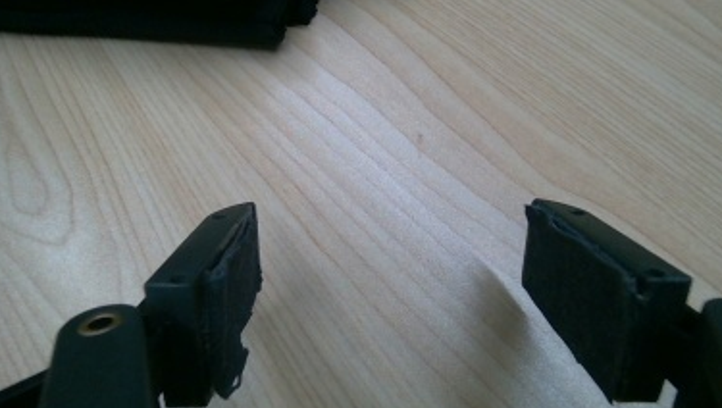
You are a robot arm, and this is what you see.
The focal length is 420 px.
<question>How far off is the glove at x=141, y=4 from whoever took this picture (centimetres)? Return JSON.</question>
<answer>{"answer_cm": 15.2}</answer>
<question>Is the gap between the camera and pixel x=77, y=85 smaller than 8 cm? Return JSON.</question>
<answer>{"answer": false}</answer>
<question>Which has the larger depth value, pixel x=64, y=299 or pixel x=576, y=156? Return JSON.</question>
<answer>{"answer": "pixel x=576, y=156"}</answer>
